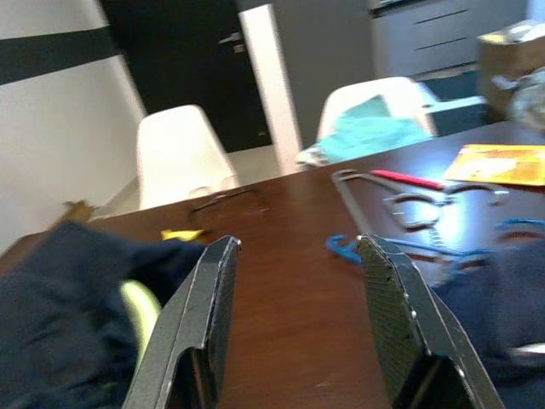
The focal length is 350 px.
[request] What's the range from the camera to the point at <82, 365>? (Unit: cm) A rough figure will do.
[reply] It's about 26 cm away.
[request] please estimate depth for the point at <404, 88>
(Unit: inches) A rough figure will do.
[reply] I'd say 39 in.
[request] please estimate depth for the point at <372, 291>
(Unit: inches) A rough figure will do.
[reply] Roughly 4 in from the viewpoint.
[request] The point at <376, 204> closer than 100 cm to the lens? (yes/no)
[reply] yes
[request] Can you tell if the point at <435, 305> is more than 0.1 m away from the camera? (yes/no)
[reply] no
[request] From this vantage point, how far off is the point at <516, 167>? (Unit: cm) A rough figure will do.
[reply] About 51 cm from the camera.
